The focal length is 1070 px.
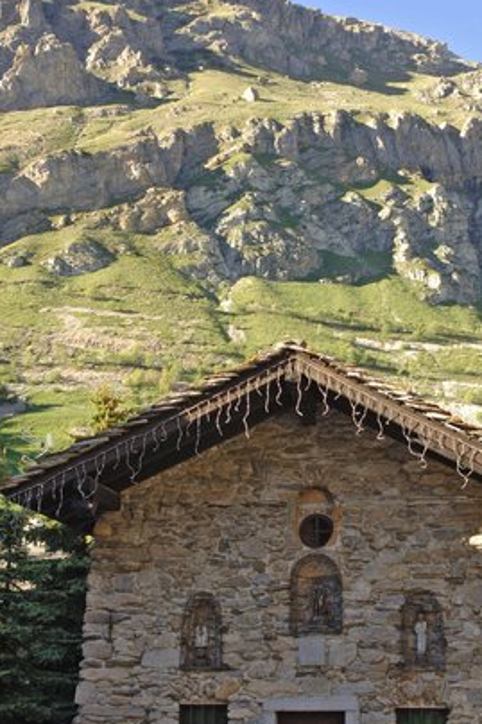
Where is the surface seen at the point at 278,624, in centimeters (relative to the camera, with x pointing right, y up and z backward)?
(50, -349, -1408)

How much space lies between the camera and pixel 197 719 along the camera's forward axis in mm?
14079

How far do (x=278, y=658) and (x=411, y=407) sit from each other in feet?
12.4

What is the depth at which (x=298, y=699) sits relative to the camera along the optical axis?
13763mm

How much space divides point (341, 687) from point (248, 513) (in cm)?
263

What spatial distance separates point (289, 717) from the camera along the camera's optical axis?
13960 millimetres

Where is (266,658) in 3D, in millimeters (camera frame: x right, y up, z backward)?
(330, -3932, -14016)

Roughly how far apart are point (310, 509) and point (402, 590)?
1.65 metres

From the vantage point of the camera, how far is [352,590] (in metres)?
14.0

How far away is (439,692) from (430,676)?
226 mm

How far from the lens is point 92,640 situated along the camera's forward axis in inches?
565

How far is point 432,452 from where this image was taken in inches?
560

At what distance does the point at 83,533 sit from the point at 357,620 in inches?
202

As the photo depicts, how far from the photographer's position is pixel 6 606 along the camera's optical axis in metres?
16.2

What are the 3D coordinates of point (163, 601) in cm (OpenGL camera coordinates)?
(-105, -325, -1446)

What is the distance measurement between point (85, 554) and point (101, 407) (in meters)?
5.94

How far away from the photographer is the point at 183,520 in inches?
581

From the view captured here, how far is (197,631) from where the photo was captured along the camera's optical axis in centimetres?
1431
